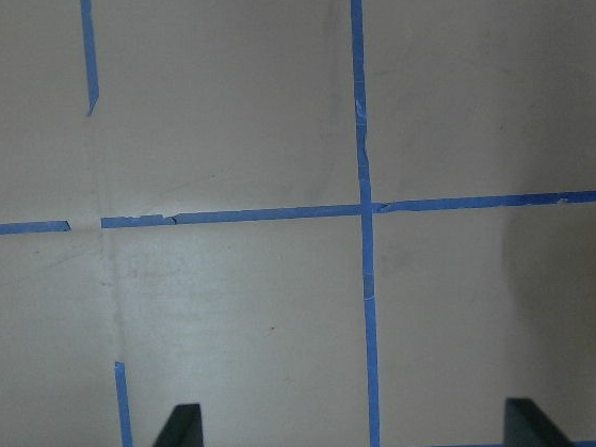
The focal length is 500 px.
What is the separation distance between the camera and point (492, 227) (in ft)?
1.459

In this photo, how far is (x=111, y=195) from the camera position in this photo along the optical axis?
469mm

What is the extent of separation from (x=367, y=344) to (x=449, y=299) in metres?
0.087

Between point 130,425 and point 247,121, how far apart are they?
318 millimetres

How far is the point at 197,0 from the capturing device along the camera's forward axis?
446mm

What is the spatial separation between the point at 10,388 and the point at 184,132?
31.0 centimetres

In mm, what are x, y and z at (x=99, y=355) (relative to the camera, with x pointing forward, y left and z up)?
(486, 193, -129)

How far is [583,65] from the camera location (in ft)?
1.394

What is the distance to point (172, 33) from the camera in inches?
17.72

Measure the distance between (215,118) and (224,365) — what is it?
23.2 centimetres

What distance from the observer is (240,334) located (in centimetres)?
47.2

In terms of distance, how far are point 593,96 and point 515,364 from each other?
0.251m

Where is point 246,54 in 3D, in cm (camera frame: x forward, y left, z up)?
(44.7, 4.5, 15.0)

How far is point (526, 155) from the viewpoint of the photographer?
43.6 cm

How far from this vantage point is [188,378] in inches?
18.93

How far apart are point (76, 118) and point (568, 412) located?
0.535 metres

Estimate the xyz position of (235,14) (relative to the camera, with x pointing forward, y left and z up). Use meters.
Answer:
(0.444, 0.055, 0.185)

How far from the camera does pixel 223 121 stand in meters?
0.454
